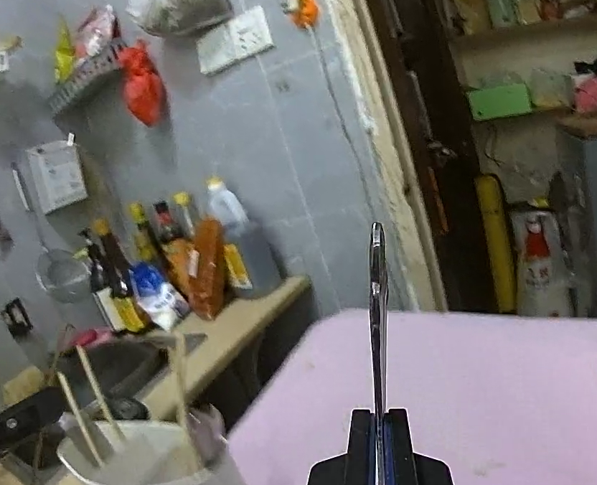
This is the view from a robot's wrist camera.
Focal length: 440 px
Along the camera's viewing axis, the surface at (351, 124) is 0.773 meters out.
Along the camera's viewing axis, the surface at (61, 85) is 0.942 meters out.
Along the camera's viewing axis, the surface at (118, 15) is 0.927 meters out.
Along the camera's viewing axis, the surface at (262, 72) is 0.811 meters out.
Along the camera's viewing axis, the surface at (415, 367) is 0.458 meters out.
